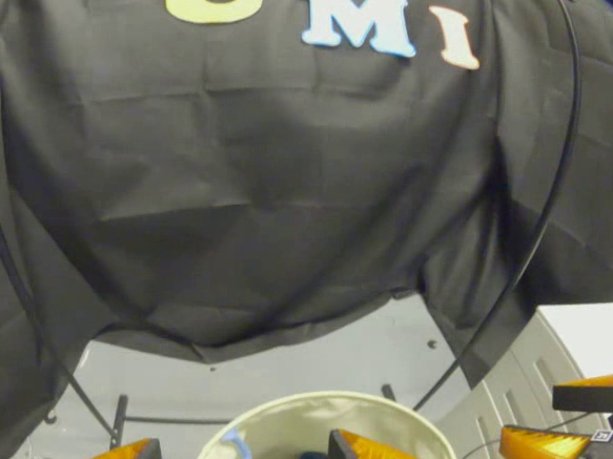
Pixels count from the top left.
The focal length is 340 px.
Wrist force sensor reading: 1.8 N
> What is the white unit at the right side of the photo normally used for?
Storing items
> What's the z-distance of the round cream laundry hamper at (307,404) from the camera?
0.522 m
> Estimate how far the round cream laundry hamper at (307,404) lies from pixel (509,238) in the physical scene.
1.005 m
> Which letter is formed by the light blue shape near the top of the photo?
M
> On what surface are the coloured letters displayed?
The coloured letters are displayed on a hanging sheet of dark, wrinkled fabric.
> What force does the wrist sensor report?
The wrist sensor reports a force of 1.8 N.
> Between pixel (509,238) and pixel (394,81), which is at greater depth?
pixel (509,238)
